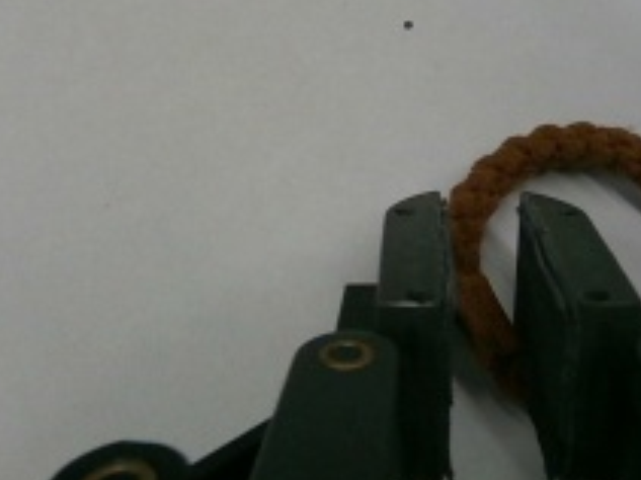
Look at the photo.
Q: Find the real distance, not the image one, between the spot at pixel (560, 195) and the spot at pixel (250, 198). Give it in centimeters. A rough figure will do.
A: roughly 6 cm
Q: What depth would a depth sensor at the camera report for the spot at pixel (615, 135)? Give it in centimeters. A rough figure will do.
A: roughly 11 cm
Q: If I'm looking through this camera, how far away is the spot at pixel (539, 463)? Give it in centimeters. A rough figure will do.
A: roughly 10 cm
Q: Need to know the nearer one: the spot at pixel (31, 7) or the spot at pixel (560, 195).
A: the spot at pixel (560, 195)
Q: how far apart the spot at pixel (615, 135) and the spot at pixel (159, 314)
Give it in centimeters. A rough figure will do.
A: roughly 9 cm
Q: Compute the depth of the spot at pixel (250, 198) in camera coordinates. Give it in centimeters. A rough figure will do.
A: roughly 12 cm
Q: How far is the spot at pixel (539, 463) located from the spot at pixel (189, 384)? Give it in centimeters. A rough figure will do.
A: roughly 6 cm
